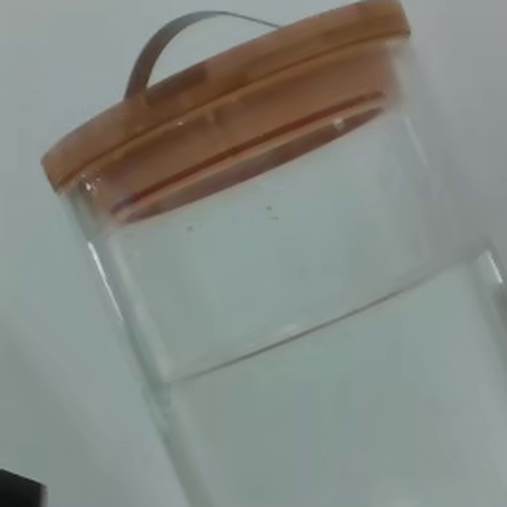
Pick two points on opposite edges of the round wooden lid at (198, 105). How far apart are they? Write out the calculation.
Real size ≈ 14.2 cm
Opposite edges: (45, 168), (406, 20)
Size in the image = √((406 - 45)² + (168 - 20)²) = 390 px
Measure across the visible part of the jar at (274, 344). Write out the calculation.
Real size ≈ 13.8 cm
Opposite edges: (148, 394), (496, 259)
Size in the image = √((496 - 148)² + (394 - 259)²) = 373 px
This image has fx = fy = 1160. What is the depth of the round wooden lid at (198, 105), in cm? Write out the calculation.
Distance = focal length × real size / size in the image = 1160 × 14.2 / 390 = 42.2 cm
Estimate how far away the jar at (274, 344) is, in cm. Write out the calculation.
Distance = focal length × real size / size in the image = 1160 × 13.8 / 373 = 42.9 cm
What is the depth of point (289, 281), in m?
0.41
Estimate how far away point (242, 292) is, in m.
0.42
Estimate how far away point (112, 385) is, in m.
0.90
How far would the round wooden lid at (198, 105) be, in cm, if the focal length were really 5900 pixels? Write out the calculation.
Distance = focal length × real size / size in the image = 5900 × 14.2 / 390 = 214.8 cm
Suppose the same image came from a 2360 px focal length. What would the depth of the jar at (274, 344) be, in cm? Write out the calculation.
Distance = focal length × real size / size in the image = 2360 × 13.8 / 373 = 87.3 cm
